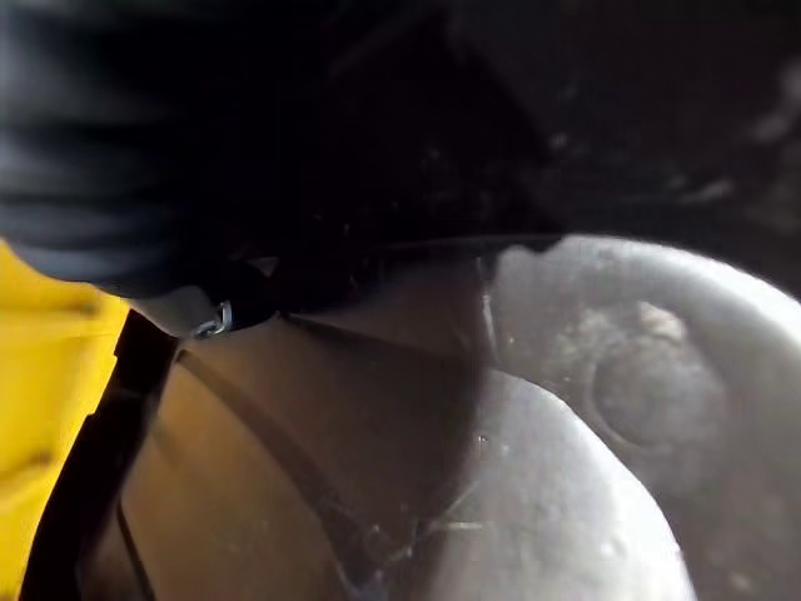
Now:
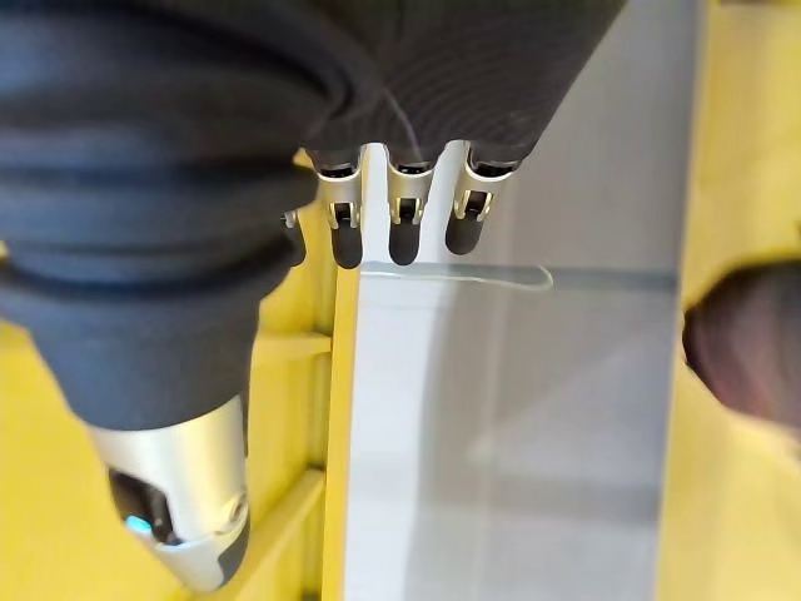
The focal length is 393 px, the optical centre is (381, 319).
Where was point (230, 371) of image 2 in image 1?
on the gripper
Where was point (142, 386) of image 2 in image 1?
moved
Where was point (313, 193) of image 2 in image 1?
on the gripper
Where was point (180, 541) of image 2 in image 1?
moved
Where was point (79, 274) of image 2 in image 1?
moved
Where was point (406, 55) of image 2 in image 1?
moved
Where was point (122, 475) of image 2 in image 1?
on the gripper
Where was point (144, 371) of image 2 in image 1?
moved
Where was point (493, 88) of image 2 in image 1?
on the gripper
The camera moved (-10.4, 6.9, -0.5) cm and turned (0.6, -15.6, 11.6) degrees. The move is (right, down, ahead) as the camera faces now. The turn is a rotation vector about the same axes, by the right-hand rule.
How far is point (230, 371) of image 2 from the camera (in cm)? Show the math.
Same point in image 1: it moves with the camera, so can't triangulate
Estimated depth ≈ 7.2 cm
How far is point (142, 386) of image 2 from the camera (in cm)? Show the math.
Same point in image 1: it moved, so can't triangulate
Estimated depth ≈ 6.4 cm
